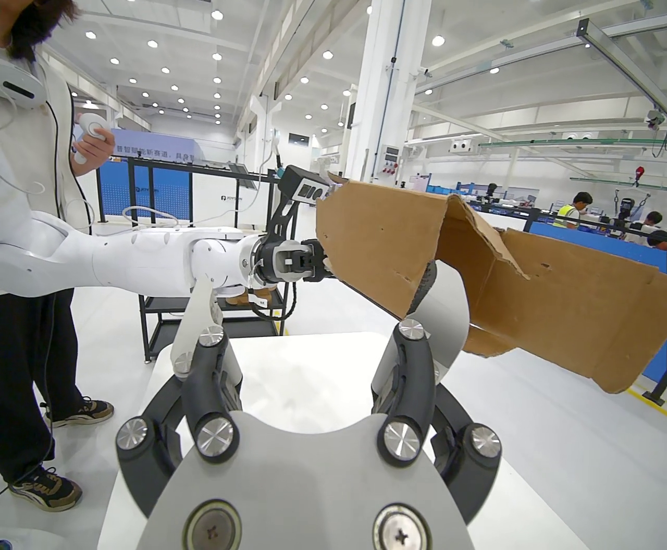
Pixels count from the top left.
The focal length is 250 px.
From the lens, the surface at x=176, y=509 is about 5 centimetres away.
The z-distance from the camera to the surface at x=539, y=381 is 167 centimetres.
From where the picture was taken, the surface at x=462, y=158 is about 514 centimetres away.
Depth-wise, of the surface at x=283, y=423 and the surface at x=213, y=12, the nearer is the surface at x=283, y=423.
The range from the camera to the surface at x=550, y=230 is 224 centimetres.
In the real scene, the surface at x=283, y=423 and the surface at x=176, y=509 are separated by 44 centimetres, point to point.
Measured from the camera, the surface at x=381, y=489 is 5 centimetres away.
